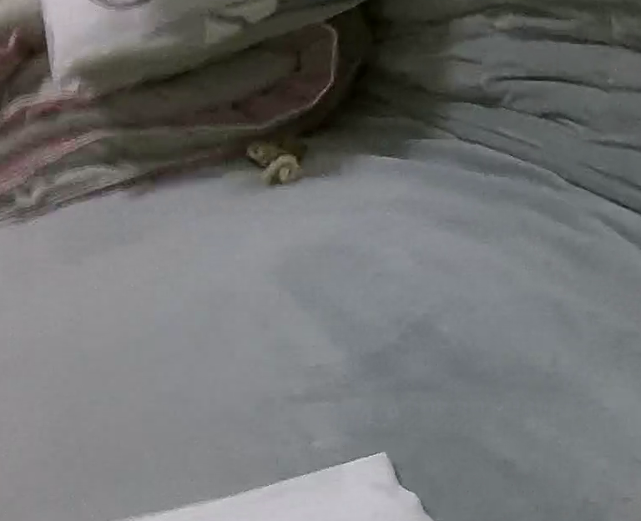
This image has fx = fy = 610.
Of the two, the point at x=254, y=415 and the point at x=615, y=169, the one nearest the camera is the point at x=254, y=415.
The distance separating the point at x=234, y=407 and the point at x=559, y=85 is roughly 0.333 m.
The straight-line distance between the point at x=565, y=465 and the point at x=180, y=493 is 0.125 m.
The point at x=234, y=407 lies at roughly 0.235 m from the camera.
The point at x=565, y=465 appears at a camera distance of 0.172 m.
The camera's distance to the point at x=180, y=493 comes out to 0.194 m.
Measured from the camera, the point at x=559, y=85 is 0.421 m away.
